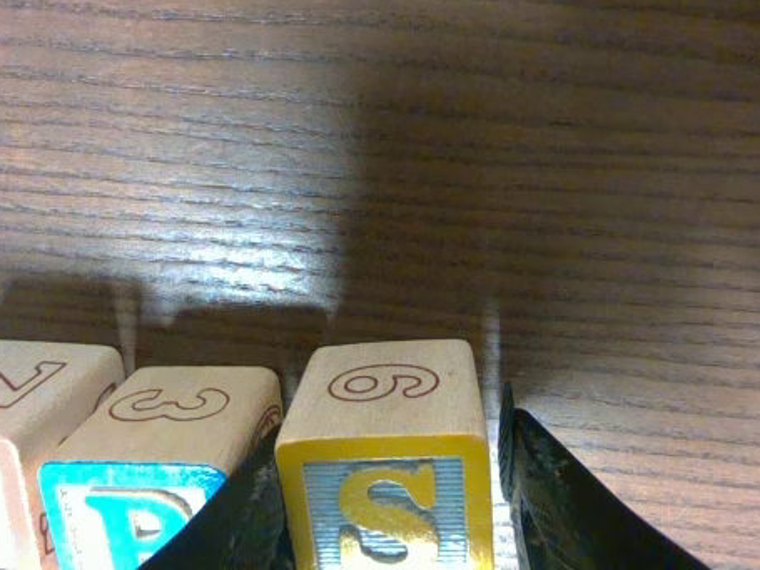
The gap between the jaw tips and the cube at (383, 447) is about 0.02 m.
